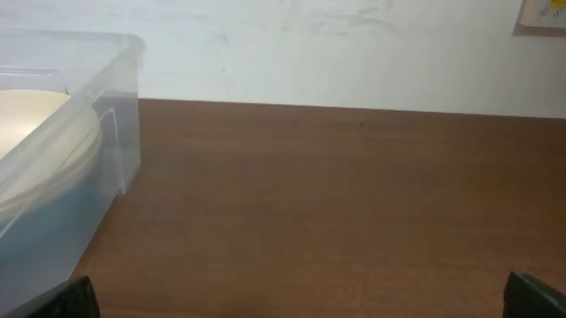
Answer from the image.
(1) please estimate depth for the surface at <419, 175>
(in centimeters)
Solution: 46.6 centimeters
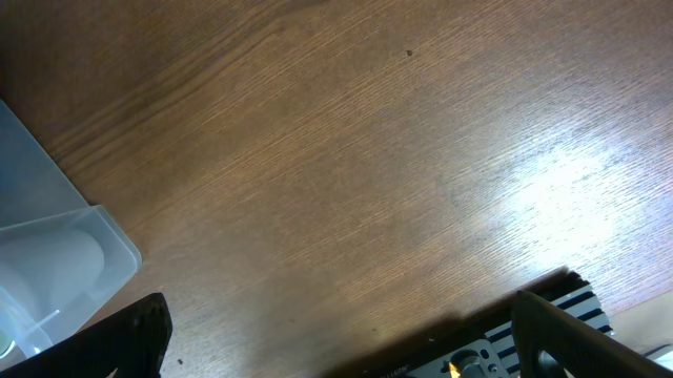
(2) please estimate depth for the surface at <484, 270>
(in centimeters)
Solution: 31.6 centimeters
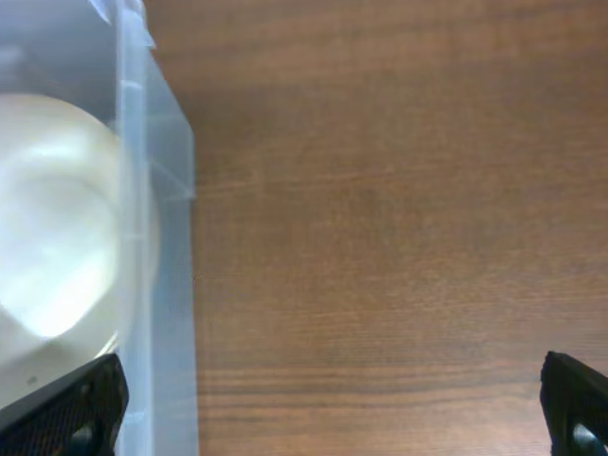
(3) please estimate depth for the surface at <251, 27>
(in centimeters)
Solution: 37.9 centimeters
